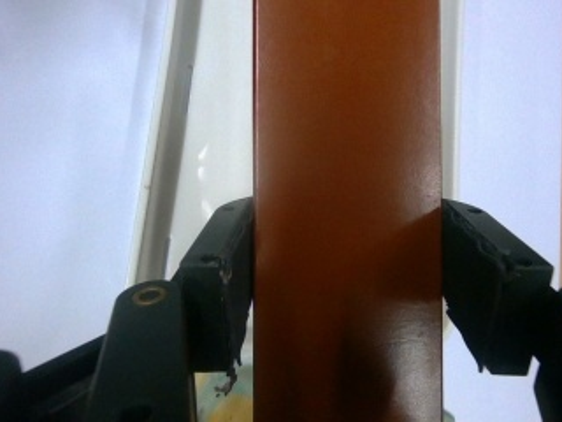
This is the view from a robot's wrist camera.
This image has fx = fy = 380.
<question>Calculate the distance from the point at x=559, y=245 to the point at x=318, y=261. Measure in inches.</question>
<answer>13.9 in</answer>
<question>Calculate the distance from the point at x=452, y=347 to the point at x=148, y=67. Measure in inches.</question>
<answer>11.9 in</answer>
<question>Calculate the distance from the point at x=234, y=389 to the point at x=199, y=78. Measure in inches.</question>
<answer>7.7 in</answer>
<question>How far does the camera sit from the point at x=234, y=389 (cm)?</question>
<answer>21.4 cm</answer>
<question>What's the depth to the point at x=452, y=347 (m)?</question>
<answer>0.292 m</answer>
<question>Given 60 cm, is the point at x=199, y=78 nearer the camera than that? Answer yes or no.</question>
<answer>yes</answer>
